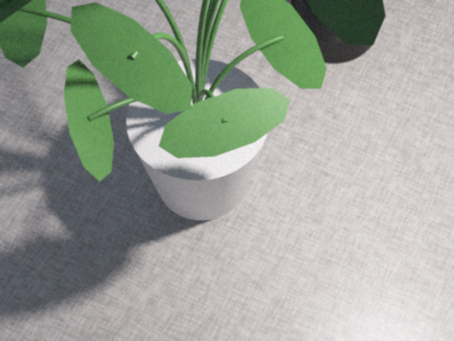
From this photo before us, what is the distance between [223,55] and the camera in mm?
883

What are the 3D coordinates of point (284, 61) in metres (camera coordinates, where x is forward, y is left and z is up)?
(0.696, -0.039, 0.074)

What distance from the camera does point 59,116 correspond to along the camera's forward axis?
85.5 centimetres

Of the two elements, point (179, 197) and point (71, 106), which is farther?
point (179, 197)

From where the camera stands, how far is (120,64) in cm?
58.2

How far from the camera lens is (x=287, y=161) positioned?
0.831 meters

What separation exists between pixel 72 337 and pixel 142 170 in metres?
0.148

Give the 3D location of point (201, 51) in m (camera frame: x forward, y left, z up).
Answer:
(0.661, 0.017, 0.076)

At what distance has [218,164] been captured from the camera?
723 mm

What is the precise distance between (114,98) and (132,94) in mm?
285

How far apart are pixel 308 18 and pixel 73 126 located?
0.939 feet

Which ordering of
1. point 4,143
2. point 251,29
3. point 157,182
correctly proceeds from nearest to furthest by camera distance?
1. point 251,29
2. point 157,182
3. point 4,143

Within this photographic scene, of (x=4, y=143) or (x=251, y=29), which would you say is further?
(x=4, y=143)

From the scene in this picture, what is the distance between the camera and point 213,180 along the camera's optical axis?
72.0 cm

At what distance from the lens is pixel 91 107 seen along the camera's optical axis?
66.5 cm

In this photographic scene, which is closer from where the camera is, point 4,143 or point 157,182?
point 157,182

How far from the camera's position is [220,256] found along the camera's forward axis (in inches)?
31.12

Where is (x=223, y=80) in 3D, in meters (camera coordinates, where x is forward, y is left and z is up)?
(0.758, 0.003, 0.066)

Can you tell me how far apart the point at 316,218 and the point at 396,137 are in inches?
3.96

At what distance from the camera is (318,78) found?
0.690 m

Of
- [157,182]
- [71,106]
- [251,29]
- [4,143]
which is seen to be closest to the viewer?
[71,106]

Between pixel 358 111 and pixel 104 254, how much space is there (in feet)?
0.791

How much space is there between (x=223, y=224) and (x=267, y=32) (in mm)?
174
